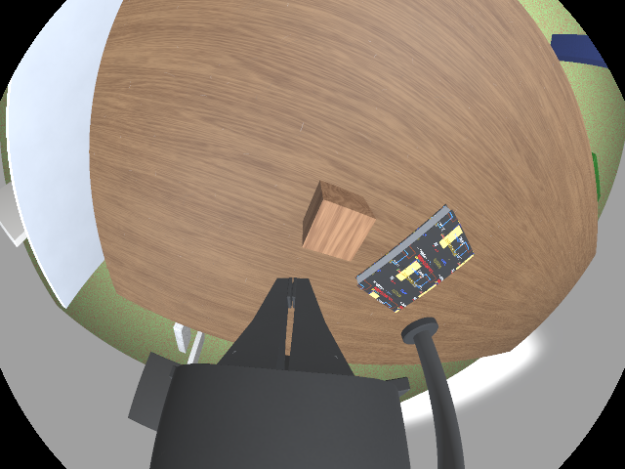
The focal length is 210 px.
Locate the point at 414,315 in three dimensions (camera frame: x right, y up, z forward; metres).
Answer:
(0.213, -0.168, 0.384)

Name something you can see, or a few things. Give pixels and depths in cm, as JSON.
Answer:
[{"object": "book", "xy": [418, 262], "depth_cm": 27.9}, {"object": "block", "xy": [336, 222], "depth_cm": 19.7}]

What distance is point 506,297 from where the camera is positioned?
1.306ft

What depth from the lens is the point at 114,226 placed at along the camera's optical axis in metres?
0.252

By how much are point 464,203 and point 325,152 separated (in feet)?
0.691

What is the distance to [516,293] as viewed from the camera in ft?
1.302

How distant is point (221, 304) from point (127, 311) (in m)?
2.357

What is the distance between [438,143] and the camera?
0.204m

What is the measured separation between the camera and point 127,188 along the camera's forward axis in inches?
8.63

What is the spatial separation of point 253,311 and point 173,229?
7.86 inches

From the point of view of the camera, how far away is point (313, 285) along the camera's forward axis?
0.321 meters

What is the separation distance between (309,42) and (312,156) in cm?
12.6

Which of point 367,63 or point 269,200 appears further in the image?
point 269,200

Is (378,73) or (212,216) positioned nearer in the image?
(378,73)

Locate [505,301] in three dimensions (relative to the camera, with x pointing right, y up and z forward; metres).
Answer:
(0.559, -0.194, 0.409)

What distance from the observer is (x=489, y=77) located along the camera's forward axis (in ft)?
0.480

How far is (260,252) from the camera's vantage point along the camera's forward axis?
0.284 m
